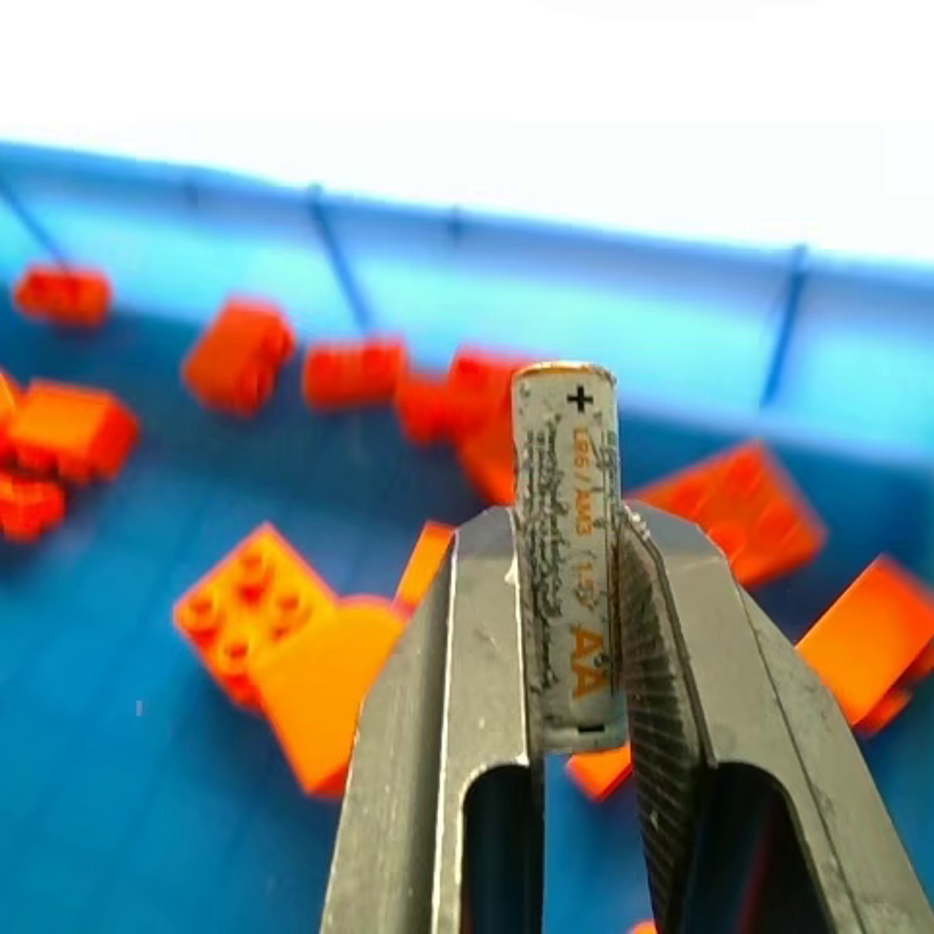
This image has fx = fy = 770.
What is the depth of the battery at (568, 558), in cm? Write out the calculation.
Physical size ≈ 4.7 cm
Edges: (566, 362), (570, 751)
Size in the image = √((570 - 566)² + (751 - 362)²) = 389 px
Distance from the camera = focal length · physical size / size in the image = 770 · 4.7 / 389 = 9.3 cm
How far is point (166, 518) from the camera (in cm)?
21.4
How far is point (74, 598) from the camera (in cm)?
20.7
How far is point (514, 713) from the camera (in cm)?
6.1
